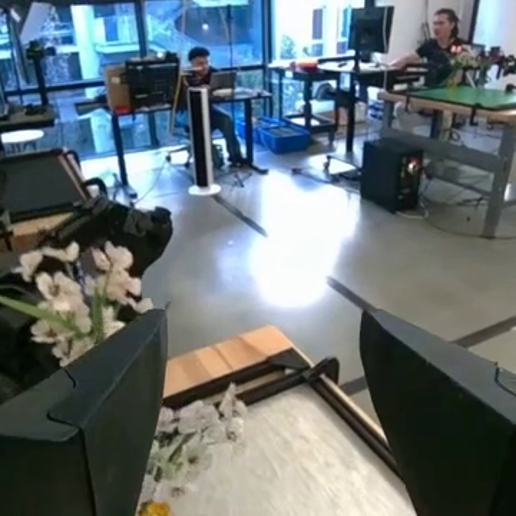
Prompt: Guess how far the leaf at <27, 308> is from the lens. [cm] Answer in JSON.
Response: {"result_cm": 44.1}

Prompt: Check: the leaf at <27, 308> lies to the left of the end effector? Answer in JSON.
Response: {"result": true}

